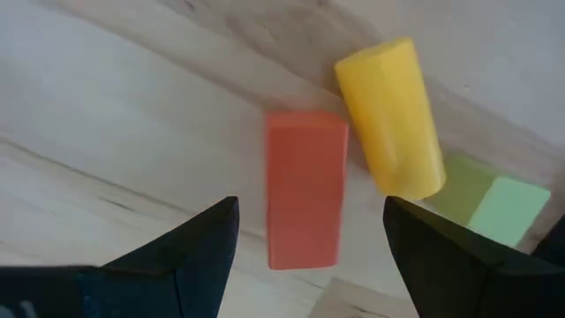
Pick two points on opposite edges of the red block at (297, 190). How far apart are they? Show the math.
Real size ≈ 2.9 cm
Opposite edges: (267, 190), (342, 190)
Size in the image = 342 - 267 = 75 px
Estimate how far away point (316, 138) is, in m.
0.101
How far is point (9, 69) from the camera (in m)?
0.110
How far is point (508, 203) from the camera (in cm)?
12.2
